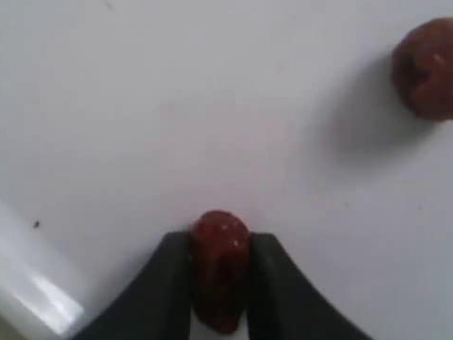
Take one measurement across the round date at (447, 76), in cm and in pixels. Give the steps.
Real span ≈ 2.4 cm
Edges: (447, 17), (447, 120)
Apparent span = 120 - 17 = 103 px
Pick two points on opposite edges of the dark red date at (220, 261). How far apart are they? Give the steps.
Real span ≈ 2.9 cm
Edges: (220, 210), (220, 332)
Apparent span = 332 - 210 = 122 px
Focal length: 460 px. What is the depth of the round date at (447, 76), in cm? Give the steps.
Depth = focal length × real span / apparent span = 460 × 2.4 / 103 = 10.7 cm
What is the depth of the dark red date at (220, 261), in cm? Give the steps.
Depth = focal length × real span / apparent span = 460 × 2.9 / 122 = 10.9 cm
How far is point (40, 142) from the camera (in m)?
0.127
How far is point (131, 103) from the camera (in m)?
0.125
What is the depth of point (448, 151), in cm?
12.3
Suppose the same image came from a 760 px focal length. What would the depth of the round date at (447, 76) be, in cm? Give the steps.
Depth = focal length × real span / apparent span = 760 × 2.4 / 103 = 17.7 cm
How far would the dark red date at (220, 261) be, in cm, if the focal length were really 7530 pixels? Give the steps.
Depth = focal length × real span / apparent span = 7530 × 2.9 / 122 = 179.0 cm
